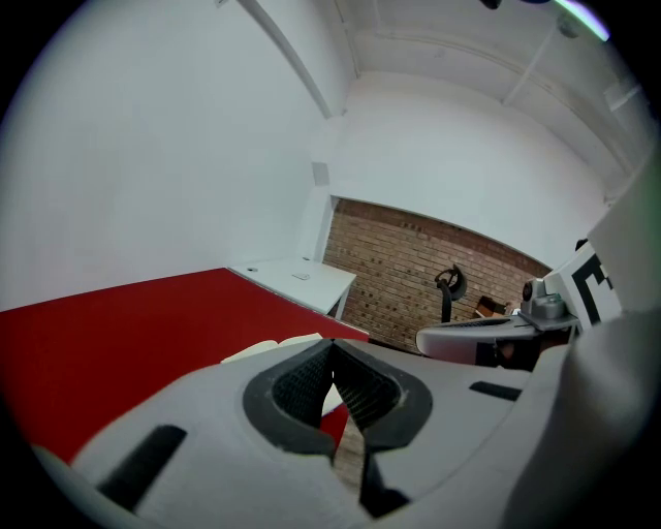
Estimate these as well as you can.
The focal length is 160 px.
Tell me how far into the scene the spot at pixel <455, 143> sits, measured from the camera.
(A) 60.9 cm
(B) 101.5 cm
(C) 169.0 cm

B

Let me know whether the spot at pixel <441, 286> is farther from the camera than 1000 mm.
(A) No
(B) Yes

A

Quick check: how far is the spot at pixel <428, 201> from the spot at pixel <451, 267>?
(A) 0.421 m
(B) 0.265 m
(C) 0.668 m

C

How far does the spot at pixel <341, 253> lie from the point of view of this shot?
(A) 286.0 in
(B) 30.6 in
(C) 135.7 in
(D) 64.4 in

D

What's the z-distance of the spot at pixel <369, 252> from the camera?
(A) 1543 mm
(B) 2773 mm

A

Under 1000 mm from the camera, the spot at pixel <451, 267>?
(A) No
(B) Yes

A

